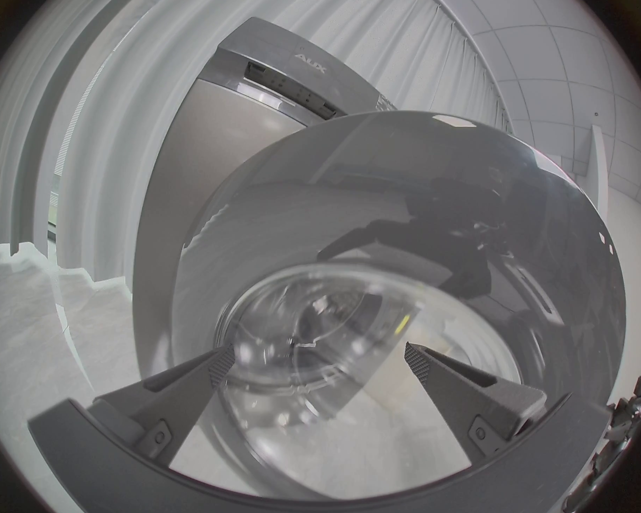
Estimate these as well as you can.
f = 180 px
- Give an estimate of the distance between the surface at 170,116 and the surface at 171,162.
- About 59 millimeters, straight-line.
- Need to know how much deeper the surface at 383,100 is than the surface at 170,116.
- It's 84 millimeters deeper.
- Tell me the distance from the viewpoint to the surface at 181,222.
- It's about 187 millimeters away.
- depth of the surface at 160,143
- Depth: 145 millimeters.
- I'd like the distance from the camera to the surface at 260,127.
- The camera is 181 millimeters from the surface at 260,127.
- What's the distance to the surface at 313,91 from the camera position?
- I'd estimate 175 millimeters.
